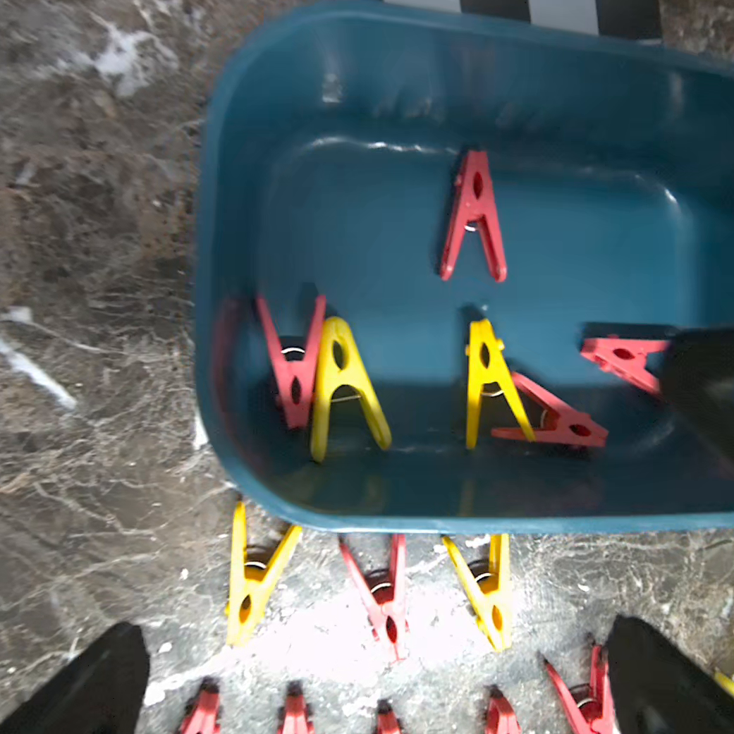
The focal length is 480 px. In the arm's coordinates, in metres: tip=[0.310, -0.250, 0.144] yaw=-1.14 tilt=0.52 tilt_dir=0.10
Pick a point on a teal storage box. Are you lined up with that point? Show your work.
Teal storage box: at (217, 179)
Where the gripper would land: (336, 540)
Gap right in the image: about -0.038 m
Gap up in the image: about 0.109 m
Image right, in the arm's axes = (cos(yaw), sin(yaw)) = (cos(-1.14), sin(-1.14)) = (0.418, -0.909)
Image up, in the arm's axes = (-sin(yaw), cos(yaw)) = (0.909, 0.418)
Move = gap right * image right + gap up * image up = -0.038 * (0.418, -0.909) + 0.109 * (0.909, 0.418) = (0.083, 0.080) m
New position = tip + move = (0.310, -0.250) + (0.083, 0.080) = (0.393, -0.170) m
Length of the move = sqrt(0.083^2 + 0.080^2) = 0.115 m
Lined up (within 0.02 m)? 0.115 >= 0.02, so no
